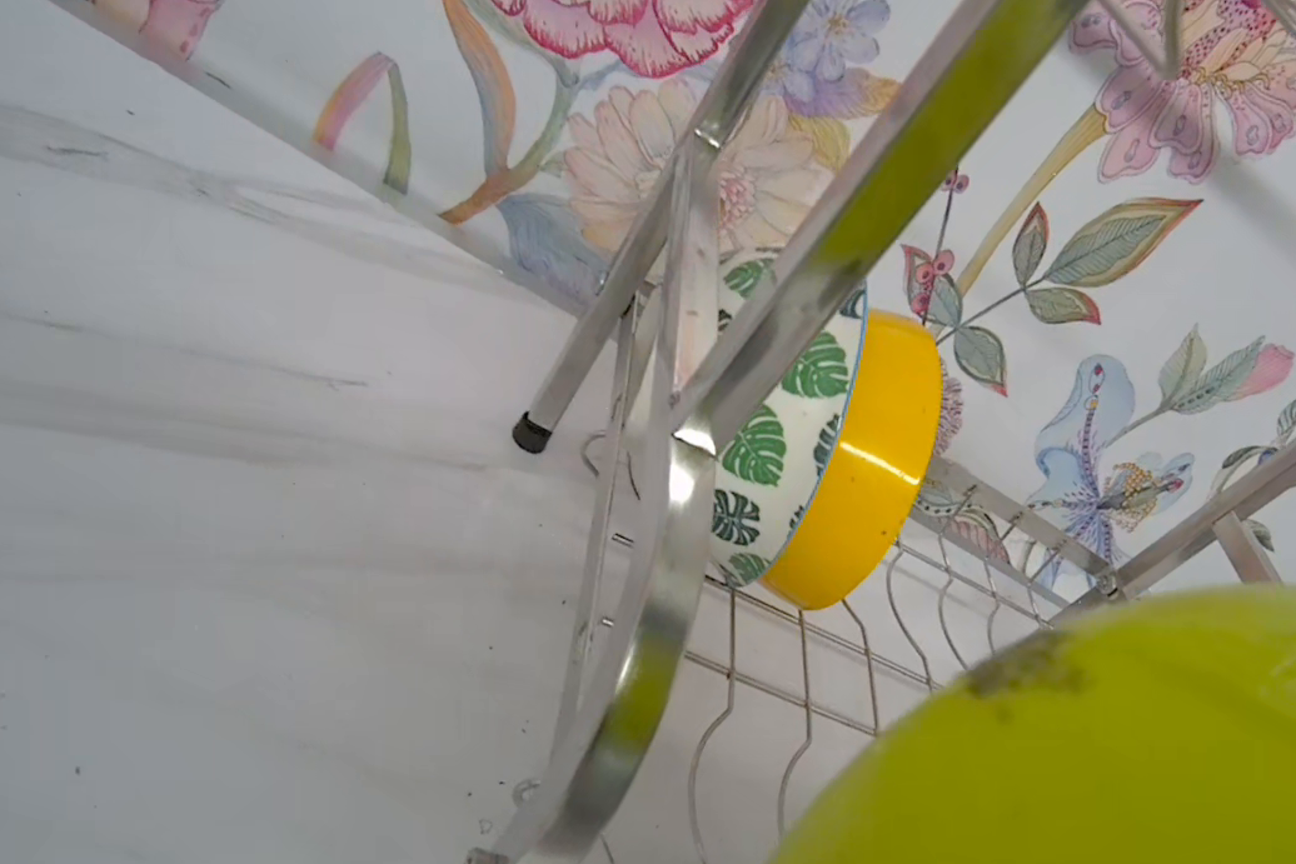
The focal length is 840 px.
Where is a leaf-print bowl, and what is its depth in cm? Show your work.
Pixel: (823, 468)
Edges: (736, 584), (934, 345)
Span in pixels = √((934 − 736)² + (584 − 345)²) = 310 px
Actual span ≈ 10.1 cm
Distance = focal length × actual span / span in pixels = 840 × 10.1 / 310 = 27.4 cm
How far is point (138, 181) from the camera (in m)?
0.341
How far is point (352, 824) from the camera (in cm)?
24.8
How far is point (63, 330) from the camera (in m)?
0.285
